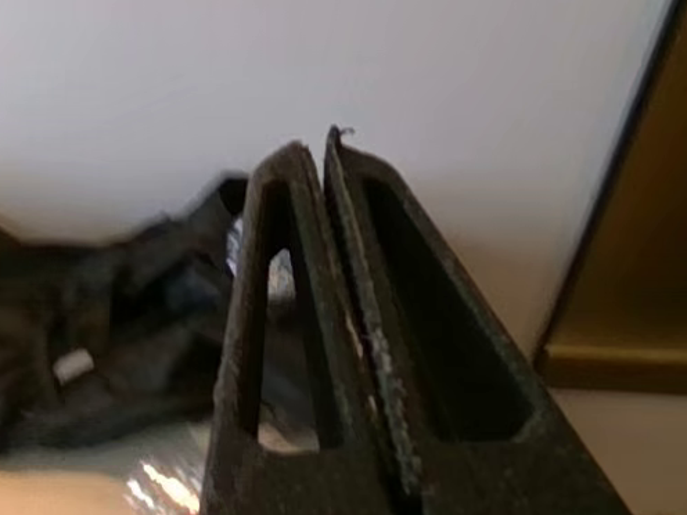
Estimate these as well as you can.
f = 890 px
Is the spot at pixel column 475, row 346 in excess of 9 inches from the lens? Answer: no
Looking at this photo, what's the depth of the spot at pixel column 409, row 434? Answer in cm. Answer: Close to 8.6 centimetres.
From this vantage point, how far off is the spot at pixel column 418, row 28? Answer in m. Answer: 0.699 metres from the camera.
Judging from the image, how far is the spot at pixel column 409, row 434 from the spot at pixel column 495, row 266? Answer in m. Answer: It comes to 0.865 metres.
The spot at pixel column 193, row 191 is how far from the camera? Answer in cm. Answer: About 85.0 centimetres from the camera.
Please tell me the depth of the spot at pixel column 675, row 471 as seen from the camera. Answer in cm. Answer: Somewhere near 137.8 centimetres.
